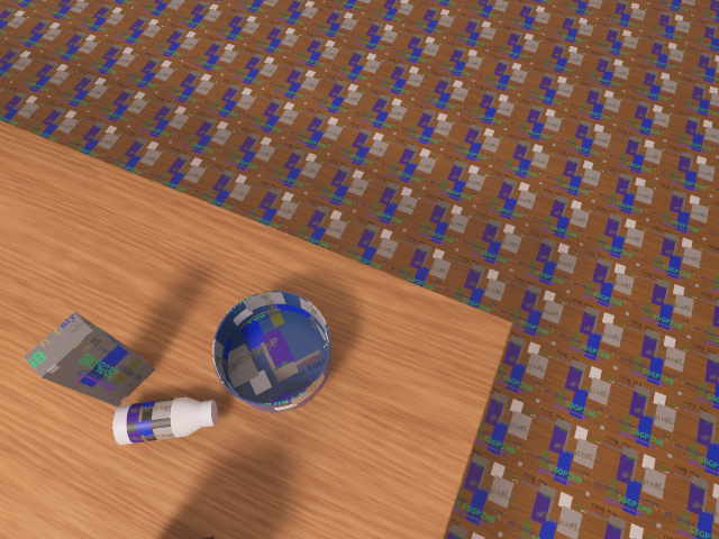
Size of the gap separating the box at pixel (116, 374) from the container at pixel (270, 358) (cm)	9.1cm
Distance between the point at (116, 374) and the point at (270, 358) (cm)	17.9cm
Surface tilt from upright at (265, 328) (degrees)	90 degrees
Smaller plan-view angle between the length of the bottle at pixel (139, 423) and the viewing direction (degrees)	83 degrees
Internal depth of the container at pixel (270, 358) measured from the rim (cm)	5.9cm
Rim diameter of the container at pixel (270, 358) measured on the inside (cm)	13.6cm
